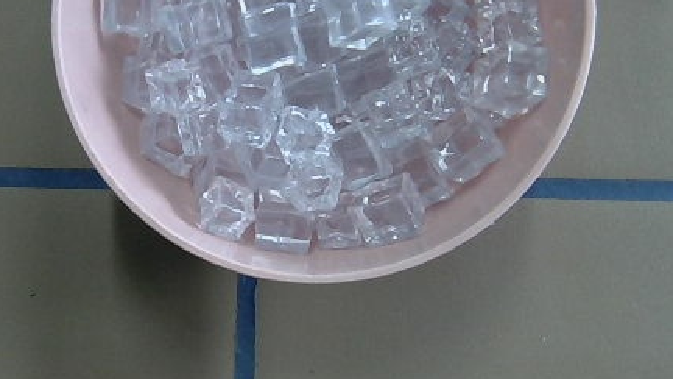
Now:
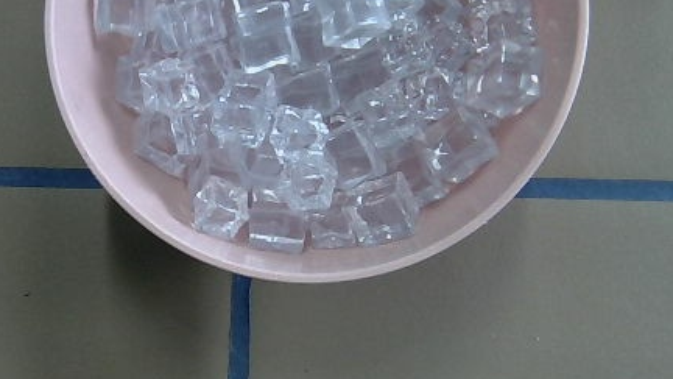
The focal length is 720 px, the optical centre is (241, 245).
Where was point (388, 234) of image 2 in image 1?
[394, 235]
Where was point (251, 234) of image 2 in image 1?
[257, 235]
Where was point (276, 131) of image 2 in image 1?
[282, 132]
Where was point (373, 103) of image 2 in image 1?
[379, 104]
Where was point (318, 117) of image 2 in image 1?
[324, 118]
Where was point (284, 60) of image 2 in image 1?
[290, 60]
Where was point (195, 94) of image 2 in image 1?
[201, 95]
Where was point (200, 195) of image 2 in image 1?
[206, 196]
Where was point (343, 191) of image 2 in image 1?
[349, 191]
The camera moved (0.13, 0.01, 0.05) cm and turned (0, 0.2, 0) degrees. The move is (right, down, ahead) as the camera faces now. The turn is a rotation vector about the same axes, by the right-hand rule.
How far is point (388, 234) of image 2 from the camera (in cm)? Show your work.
In image 1: (394, 235)
Lens distortion: small
Corrected for the turn = (394, 235) rotated by (0, -0.2, 0) degrees = (391, 235)
Shift in x = 391 - 388 = 3 px, too small to triangulate
Estimated depth: about 30.2 cm
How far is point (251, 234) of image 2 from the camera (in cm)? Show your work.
In image 1: (257, 235)
Lens distortion: small
Corrected for the turn = (257, 235) rotated by (0, -0.2, 0) degrees = (254, 235)
Shift in x = 254 - 251 = 3 px, too small to triangulate
Estimated depth: about 30.9 cm
